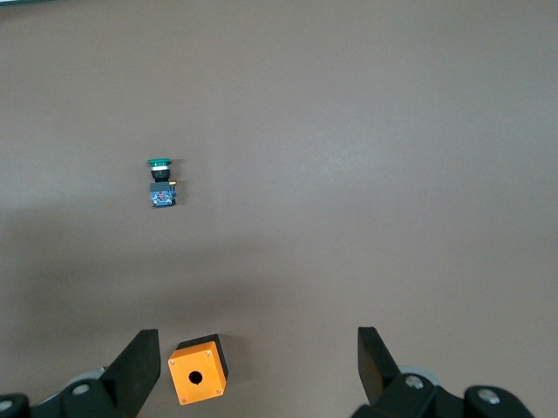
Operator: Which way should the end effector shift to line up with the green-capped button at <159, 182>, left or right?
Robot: Left
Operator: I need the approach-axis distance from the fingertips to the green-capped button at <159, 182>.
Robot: 400 millimetres
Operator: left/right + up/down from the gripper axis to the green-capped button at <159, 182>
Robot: Left: 184 millimetres, up: 60 millimetres
